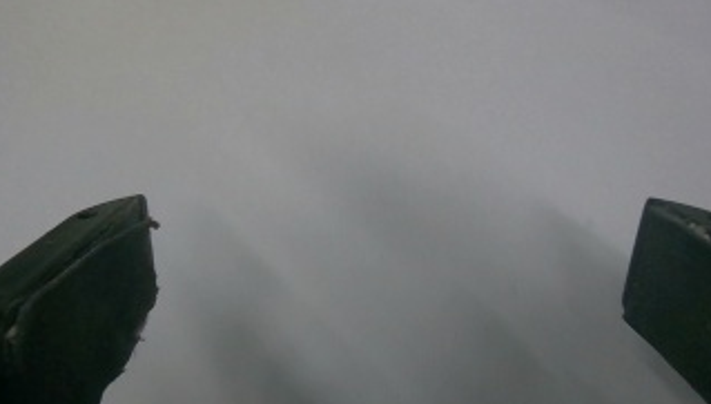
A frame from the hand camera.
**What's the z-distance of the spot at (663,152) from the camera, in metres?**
0.148 m, roughly.

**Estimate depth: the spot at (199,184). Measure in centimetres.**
15.0 cm from the camera.

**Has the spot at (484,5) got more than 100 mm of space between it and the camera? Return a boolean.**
true

